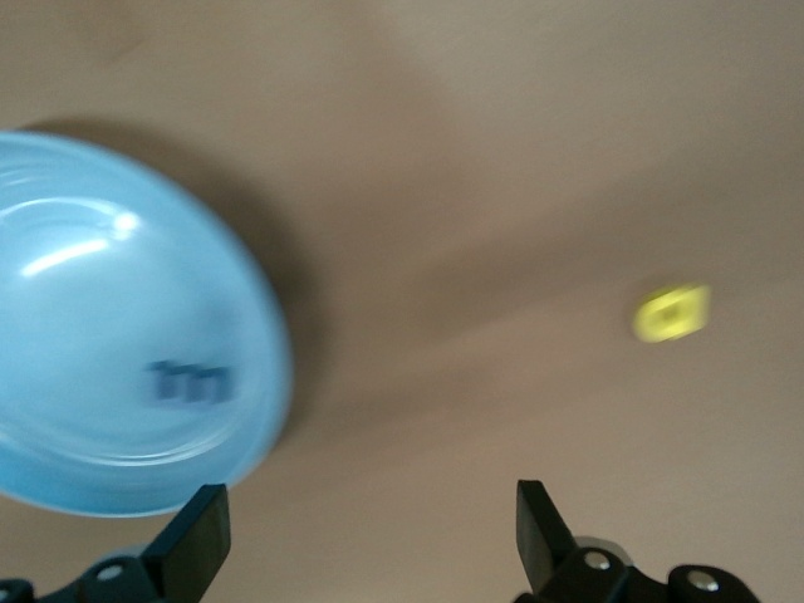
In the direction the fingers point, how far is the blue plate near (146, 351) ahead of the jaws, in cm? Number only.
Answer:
8.8
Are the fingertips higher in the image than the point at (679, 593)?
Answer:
yes
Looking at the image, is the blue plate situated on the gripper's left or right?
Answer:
left
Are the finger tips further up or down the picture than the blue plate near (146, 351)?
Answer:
down
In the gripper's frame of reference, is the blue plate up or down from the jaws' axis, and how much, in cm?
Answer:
up: 3.2
